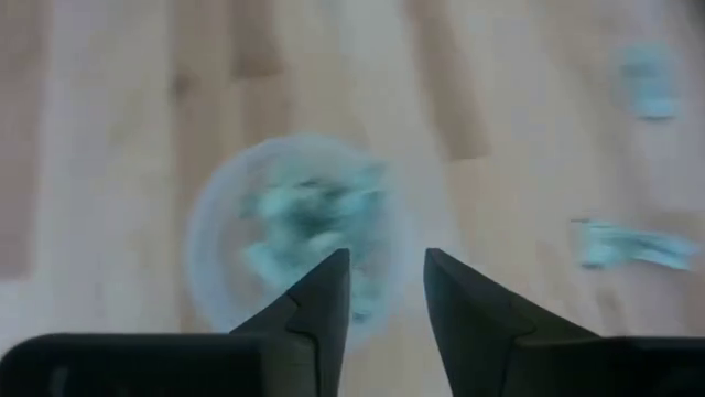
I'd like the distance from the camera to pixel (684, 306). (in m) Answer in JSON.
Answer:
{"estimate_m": 0.211}
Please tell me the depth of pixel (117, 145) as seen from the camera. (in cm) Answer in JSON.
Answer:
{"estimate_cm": 23.6}
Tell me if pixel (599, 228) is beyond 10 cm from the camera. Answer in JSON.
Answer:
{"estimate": true}
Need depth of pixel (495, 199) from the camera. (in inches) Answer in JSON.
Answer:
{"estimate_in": 9.0}
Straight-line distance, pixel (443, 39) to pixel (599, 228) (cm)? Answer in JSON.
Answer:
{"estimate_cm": 16.6}
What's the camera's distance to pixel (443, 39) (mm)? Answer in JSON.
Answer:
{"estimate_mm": 259}
